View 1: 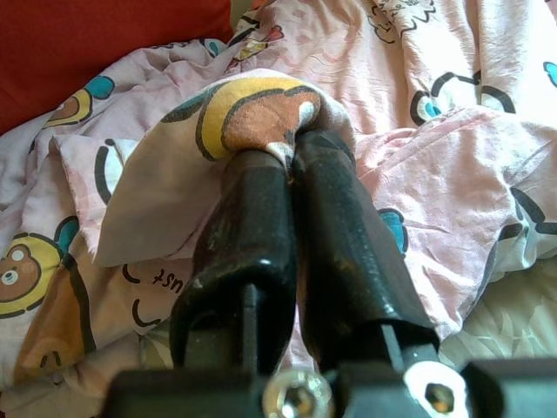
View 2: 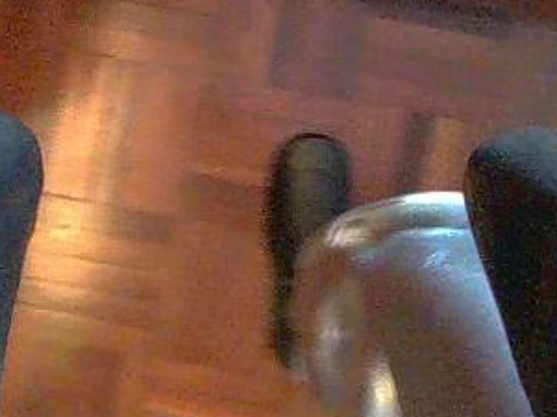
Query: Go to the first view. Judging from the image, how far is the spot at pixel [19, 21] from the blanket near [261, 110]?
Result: About 404 mm
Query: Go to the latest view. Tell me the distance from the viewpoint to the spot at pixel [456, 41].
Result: About 642 mm
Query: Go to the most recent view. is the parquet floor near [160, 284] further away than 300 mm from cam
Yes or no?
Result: Yes
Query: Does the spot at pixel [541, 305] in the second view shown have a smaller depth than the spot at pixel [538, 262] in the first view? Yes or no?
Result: Yes
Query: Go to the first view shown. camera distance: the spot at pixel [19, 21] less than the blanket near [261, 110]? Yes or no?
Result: No
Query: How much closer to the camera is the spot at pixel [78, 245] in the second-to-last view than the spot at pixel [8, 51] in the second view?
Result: 290 mm
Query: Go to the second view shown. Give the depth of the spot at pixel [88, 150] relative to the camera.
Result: About 627 mm
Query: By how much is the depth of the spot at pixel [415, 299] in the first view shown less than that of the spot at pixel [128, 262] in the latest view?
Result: 567 mm
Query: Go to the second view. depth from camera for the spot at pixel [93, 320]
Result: About 645 mm
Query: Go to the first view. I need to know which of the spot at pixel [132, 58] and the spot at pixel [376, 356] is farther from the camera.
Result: The spot at pixel [132, 58]
